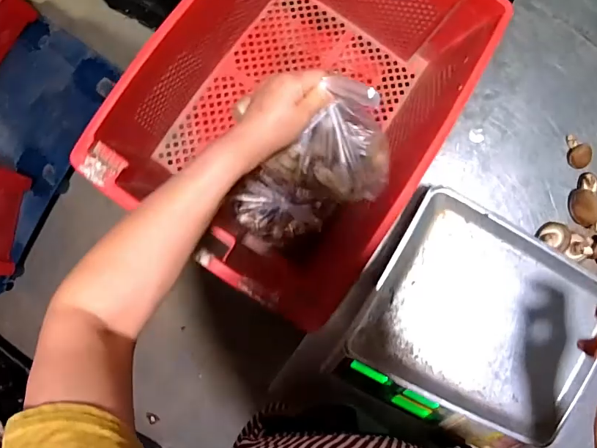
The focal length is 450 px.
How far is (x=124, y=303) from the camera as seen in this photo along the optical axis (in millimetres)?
365

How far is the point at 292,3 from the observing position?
90.6cm

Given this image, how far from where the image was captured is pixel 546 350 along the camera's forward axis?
52.7cm

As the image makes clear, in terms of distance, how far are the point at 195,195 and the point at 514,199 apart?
1.609 ft

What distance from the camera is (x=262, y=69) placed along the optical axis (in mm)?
921

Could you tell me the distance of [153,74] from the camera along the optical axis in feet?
2.064

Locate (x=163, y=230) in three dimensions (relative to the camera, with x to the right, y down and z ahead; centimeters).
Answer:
(-12.1, 0.7, 39.1)

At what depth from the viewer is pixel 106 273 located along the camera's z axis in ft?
1.163

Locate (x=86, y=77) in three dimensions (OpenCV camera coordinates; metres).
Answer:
(-0.814, -0.539, 1.513)

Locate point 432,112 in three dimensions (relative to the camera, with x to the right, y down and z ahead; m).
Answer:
(0.225, -0.185, 0.715)

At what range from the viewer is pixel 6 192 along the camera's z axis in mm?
1407

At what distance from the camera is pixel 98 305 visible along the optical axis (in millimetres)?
337

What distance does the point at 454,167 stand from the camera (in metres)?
0.656
